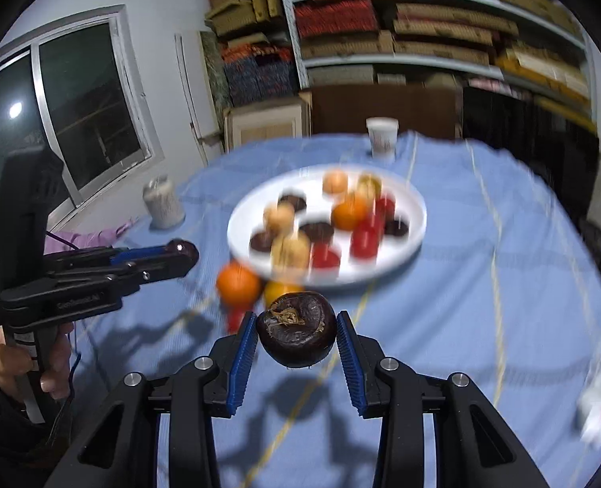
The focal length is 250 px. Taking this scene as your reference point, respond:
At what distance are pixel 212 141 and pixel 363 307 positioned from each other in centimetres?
169.9

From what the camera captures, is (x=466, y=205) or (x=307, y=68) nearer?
(x=466, y=205)

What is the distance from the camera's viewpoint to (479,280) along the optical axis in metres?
0.217

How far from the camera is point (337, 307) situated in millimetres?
231

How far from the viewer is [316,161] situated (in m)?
0.552

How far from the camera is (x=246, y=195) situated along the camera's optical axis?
45.8 centimetres

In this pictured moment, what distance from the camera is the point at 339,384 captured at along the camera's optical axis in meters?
0.169

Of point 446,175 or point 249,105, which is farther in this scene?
point 249,105

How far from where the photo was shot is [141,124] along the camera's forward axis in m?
1.119

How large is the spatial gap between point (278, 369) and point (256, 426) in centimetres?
5.4

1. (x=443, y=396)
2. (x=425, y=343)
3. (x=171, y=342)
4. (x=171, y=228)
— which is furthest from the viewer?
(x=171, y=228)

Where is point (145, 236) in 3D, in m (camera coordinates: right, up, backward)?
(-0.301, 0.017, -0.409)

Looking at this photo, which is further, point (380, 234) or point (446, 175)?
point (446, 175)

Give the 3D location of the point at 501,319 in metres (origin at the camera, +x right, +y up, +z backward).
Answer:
(0.202, -0.072, -0.175)

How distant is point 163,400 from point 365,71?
152.2 cm

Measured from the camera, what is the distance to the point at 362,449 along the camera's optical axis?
12.3cm

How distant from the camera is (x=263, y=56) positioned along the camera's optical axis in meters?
1.344

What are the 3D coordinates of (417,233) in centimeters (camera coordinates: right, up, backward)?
(12.9, 1.2, -24.8)

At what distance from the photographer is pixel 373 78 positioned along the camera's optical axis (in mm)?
1108

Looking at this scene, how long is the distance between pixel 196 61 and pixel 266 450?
1.879m

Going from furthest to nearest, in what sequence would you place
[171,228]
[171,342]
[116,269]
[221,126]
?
[221,126], [171,228], [171,342], [116,269]

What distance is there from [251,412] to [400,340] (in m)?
0.138

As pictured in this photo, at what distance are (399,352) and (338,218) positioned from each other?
172mm
